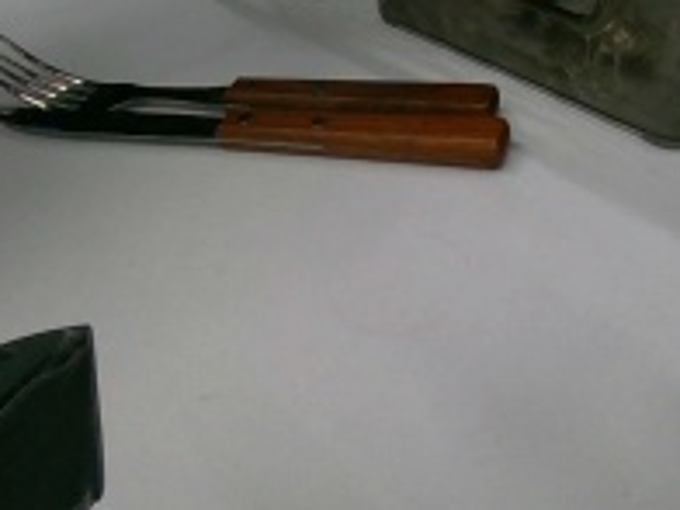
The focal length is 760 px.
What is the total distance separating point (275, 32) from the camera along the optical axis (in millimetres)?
324

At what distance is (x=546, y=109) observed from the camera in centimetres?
25.1

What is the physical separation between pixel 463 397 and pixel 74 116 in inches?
7.56

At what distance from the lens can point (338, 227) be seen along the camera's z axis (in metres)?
0.225

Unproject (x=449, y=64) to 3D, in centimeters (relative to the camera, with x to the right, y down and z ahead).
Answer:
(4.1, -7.1, 28.2)

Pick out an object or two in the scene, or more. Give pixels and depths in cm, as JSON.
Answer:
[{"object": "fork", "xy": [220, 95], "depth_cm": 28.2}, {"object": "knife", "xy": [341, 140], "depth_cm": 24.5}]

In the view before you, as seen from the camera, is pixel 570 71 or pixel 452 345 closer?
pixel 452 345

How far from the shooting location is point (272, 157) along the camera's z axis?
257 millimetres

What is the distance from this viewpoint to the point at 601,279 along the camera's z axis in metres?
0.192

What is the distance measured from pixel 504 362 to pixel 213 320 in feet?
0.260

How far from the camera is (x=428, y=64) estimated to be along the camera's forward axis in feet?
0.934

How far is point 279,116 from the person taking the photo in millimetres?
258

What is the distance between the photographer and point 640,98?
22.5cm

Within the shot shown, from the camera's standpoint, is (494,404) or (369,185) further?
(369,185)

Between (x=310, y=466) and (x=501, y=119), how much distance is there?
12.4 centimetres

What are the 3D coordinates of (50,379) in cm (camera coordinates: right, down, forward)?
(-2.9, 1.3, 7.7)

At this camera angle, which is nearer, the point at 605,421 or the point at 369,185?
the point at 605,421

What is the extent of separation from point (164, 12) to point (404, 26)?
4.68 inches
